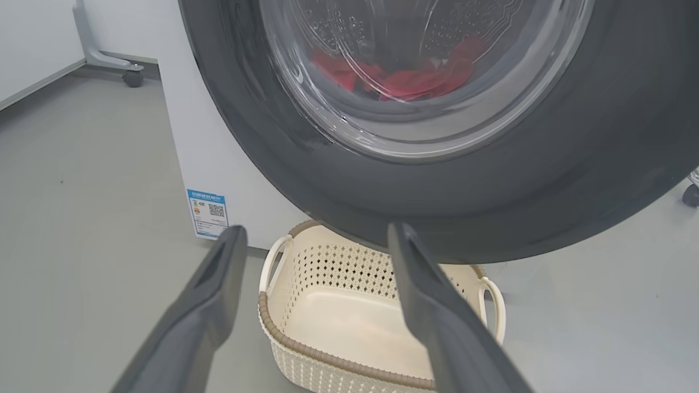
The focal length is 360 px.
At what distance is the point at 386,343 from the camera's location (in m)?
0.547

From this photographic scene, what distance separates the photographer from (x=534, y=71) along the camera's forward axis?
15.75 inches

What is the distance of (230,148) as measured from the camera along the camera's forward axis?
52.2cm

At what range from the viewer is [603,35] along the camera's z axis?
0.351 metres

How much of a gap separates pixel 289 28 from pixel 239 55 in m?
0.072

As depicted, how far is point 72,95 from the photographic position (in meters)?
0.967

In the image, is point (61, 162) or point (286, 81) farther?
point (61, 162)

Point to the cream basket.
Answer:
(348,356)

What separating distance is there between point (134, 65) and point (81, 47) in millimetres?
154

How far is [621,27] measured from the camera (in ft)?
1.118

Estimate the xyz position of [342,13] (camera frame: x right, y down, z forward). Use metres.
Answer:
(-0.008, -0.221, 0.433)

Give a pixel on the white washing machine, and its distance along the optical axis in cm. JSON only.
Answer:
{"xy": [207, 155], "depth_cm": 53.5}

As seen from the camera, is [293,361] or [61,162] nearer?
[293,361]

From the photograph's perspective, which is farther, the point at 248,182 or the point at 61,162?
the point at 61,162

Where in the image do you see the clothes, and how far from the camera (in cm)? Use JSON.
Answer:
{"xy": [416, 78], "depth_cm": 46.2}

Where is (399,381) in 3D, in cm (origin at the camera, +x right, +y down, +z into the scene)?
(5.1, 18.9, 37.7)

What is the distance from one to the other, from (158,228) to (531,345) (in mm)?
665

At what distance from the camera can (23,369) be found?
0.418m

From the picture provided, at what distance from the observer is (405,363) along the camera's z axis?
0.526m

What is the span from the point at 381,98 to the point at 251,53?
0.171 meters
